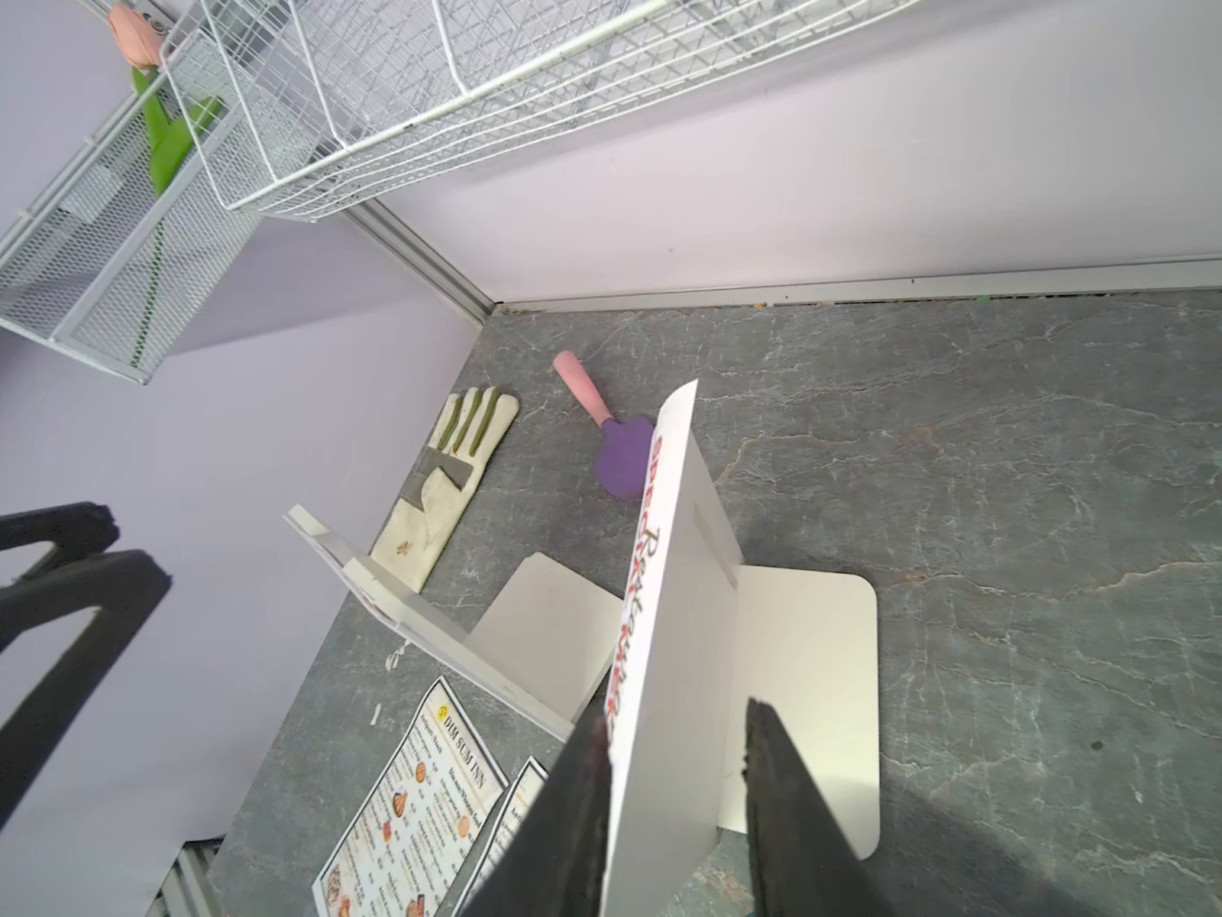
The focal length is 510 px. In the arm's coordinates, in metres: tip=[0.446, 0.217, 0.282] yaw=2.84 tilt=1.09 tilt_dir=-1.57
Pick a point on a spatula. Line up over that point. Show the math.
Spatula: at (620, 463)
Spot straight below the gripper: (908, 771)
Gap right in the image ~ -0.207 m
Gap up in the image ~ 0.237 m
Image right, in the arm's axes = (cos(yaw), sin(yaw)) = (cos(2.84), sin(2.84)) = (-0.955, 0.297)
Image up, in the arm's axes = (-sin(yaw), cos(yaw)) = (-0.297, -0.955)
Move = gap right * image right + gap up * image up = -0.207 * (-0.955, 0.297) + 0.237 * (-0.297, -0.955) = (0.127, -0.288) m
Target = tip + move = (0.446, 0.217) + (0.127, -0.288) = (0.573, -0.071) m
Length of the move = sqrt(0.127**2 + (-0.288)**2) = 0.315 m
Lined up before moving (within 0.02 m)? 0.315 >= 0.02, so no
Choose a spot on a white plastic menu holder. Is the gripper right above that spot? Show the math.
White plastic menu holder: at (534, 654)
Spot straight below the gripper: (908, 771)
Gap right in the image ~ -0.284 m
Gap up in the image ~ 0.080 m
Image right, in the arm's axes = (cos(yaw), sin(yaw)) = (cos(2.84), sin(2.84)) = (-0.955, 0.297)
Image up, in the arm's axes = (-sin(yaw), cos(yaw)) = (-0.297, -0.955)
Move = gap right * image right + gap up * image up = -0.284 * (-0.955, 0.297) + 0.080 * (-0.297, -0.955) = (0.247, -0.161) m
Target = tip + move = (0.446, 0.217) + (0.247, -0.161) = (0.693, 0.056) m
Length of the move = sqrt(0.247**2 + (-0.161)**2) = 0.295 m
Lined up (within 0.02 m)? 0.295 >= 0.02, so no
